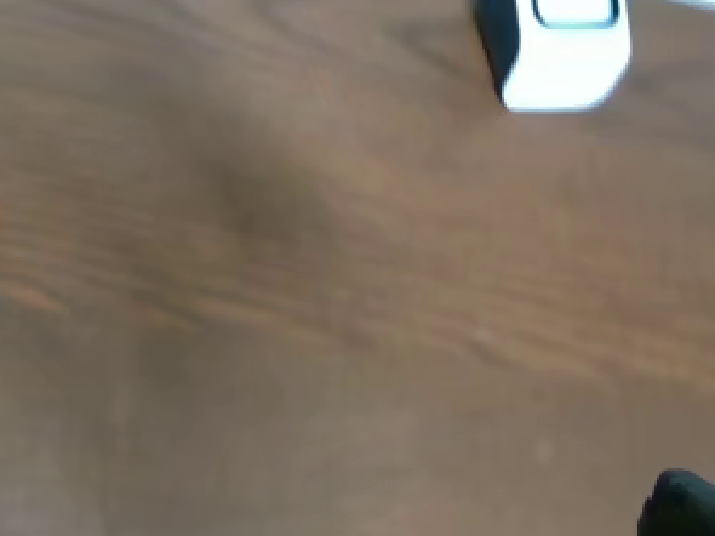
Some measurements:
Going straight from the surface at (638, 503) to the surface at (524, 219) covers 193 mm.
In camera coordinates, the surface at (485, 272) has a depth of 526 mm.
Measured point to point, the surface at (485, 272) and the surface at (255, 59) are 215 mm apart.
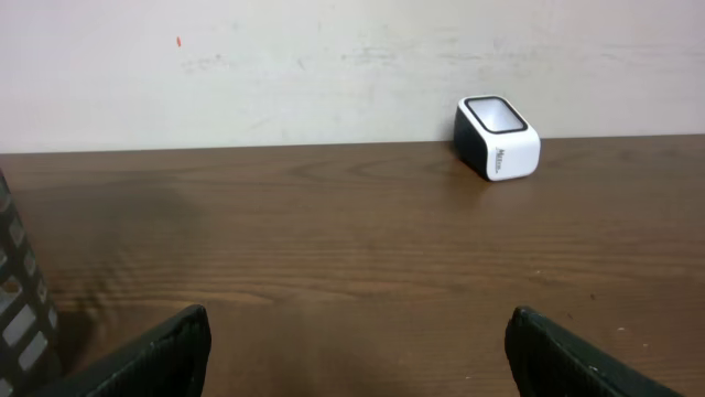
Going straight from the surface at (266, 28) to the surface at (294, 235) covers 319 mm.
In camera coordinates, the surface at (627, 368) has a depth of 62 mm.
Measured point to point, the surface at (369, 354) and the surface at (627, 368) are 231 mm apart.
